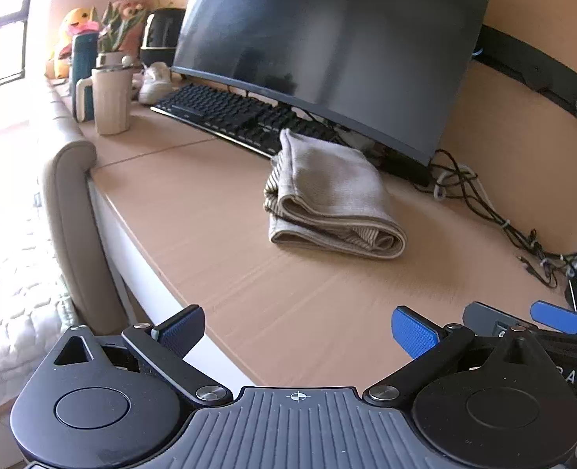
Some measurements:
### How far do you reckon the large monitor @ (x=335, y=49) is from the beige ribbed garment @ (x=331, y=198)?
Straight line: 31.9 centimetres.

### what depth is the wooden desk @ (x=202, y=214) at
The wooden desk @ (x=202, y=214) sits about 36.9 centimetres away.

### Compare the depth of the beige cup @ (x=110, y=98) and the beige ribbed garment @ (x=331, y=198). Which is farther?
It's the beige cup.

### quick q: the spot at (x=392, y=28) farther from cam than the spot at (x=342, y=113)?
no

